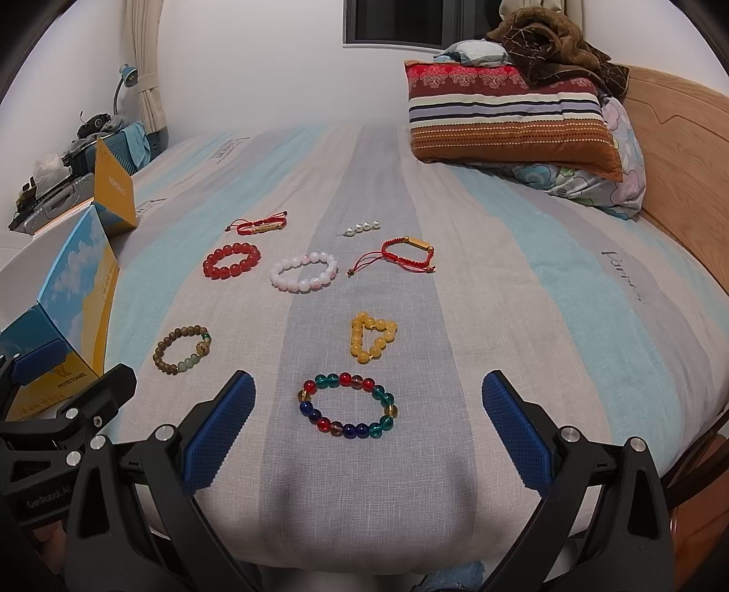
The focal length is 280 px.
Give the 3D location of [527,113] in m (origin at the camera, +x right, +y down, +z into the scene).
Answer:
(0.432, -0.510, 0.566)

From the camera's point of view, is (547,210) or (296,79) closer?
(547,210)

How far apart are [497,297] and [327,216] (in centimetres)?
28.0

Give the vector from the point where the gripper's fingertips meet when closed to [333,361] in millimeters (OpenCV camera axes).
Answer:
(-33, 16, 94)

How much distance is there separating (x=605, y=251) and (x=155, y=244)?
2.597 ft

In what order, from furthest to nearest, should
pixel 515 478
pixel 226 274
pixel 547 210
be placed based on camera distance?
pixel 547 210 > pixel 226 274 > pixel 515 478

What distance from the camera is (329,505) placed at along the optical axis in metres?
0.14

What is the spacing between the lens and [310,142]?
0.89 metres

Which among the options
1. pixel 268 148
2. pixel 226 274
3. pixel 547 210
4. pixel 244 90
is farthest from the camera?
pixel 244 90

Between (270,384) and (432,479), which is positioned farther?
(270,384)

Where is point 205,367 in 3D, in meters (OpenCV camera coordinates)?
(-0.144, 0.061, 0.207)

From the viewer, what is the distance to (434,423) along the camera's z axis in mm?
185

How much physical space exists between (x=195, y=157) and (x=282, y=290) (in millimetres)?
1002

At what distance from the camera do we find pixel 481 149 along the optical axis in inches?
26.83

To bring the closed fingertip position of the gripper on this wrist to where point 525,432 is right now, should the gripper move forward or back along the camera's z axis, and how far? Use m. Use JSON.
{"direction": "back", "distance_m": 0.059}

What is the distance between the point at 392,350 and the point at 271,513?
0.529 ft

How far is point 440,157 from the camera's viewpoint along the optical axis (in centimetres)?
76.3

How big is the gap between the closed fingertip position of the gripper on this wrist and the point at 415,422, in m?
0.08

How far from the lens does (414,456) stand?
0.17 m

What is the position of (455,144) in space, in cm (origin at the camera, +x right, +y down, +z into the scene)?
(24.1, -44.3, 70.3)

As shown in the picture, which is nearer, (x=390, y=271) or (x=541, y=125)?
(x=390, y=271)

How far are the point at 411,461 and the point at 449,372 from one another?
81mm

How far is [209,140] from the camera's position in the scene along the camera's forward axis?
0.98 m

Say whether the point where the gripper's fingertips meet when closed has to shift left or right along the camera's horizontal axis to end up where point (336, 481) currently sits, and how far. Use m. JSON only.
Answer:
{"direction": "left", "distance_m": 0.024}

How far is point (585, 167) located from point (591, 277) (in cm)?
48.4

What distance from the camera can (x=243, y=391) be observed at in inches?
3.76

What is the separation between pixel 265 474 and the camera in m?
0.15
